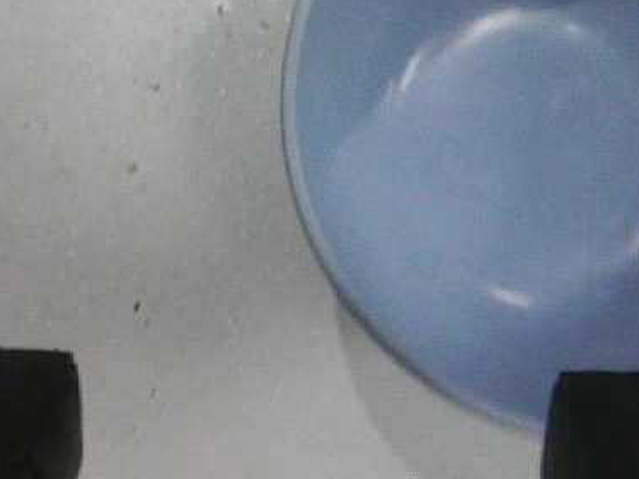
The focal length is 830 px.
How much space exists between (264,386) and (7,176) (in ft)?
0.301

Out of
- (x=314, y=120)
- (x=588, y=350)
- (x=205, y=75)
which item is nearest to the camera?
(x=314, y=120)

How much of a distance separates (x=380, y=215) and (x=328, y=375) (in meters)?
0.046

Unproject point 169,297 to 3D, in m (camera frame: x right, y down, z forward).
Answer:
(-0.041, 0.016, 0.230)

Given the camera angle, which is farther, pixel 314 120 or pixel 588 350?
pixel 588 350

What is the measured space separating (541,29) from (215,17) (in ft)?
0.303

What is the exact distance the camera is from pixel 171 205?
0.762 ft

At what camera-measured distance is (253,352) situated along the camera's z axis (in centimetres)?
22.9

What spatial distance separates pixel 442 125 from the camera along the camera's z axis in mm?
234

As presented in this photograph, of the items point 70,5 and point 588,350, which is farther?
point 70,5

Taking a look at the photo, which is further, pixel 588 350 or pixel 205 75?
pixel 205 75

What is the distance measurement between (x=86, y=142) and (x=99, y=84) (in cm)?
1.7

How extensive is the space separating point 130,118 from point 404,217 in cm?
8.2

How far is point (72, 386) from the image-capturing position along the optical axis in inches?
4.17

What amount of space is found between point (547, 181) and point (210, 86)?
0.098 m

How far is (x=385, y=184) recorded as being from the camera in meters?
0.233

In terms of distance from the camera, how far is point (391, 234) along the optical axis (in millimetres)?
232

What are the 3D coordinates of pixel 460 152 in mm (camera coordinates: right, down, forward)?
(40, -24, 233)

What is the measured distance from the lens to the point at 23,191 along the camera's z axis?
9.15 inches

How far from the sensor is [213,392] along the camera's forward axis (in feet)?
0.747

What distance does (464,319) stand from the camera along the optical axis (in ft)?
0.747

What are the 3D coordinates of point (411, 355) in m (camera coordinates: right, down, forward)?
(0.019, 0.024, 0.172)

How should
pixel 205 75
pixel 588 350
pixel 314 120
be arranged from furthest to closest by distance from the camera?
pixel 205 75, pixel 588 350, pixel 314 120
